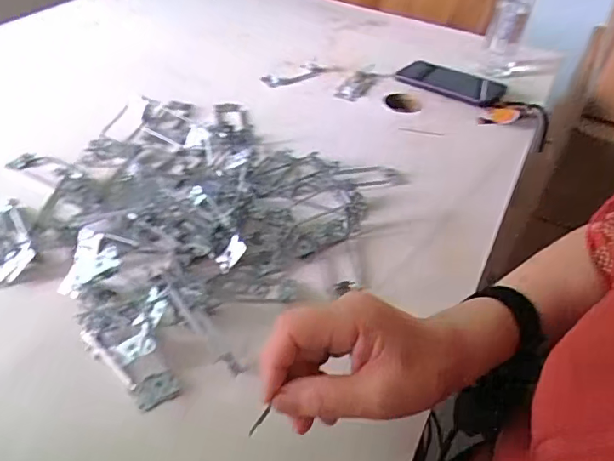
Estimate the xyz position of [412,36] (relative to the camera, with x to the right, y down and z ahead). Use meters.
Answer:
(0.205, -0.379, 0.943)

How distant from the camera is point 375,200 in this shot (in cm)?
56.2

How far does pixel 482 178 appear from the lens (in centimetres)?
60.5

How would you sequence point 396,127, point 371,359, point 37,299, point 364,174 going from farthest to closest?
point 396,127
point 364,174
point 37,299
point 371,359

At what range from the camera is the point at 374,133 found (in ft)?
2.254

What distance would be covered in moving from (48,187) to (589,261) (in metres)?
0.547

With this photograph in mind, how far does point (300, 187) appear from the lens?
57.5 centimetres

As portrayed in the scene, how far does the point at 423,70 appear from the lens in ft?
2.523

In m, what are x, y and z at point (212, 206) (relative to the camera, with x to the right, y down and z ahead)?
(-0.099, -0.025, 0.506)

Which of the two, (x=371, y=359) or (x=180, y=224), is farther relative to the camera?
(x=180, y=224)

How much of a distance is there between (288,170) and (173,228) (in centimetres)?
18.0

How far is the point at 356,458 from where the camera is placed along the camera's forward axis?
0.376m

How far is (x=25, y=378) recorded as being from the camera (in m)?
0.376

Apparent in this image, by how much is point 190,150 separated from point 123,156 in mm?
79

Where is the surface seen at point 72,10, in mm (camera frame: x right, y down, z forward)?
(-423, -397, 873)

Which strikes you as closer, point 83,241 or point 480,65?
point 83,241

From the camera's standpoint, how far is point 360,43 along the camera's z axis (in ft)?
3.061

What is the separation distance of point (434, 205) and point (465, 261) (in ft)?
0.310

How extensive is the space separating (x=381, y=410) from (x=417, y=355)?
3.9 centimetres

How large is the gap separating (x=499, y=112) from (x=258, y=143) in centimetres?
35.5

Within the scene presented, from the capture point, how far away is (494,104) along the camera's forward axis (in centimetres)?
71.3

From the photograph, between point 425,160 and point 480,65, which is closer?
point 425,160

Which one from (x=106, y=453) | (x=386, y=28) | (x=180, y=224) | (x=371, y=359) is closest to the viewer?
(x=371, y=359)
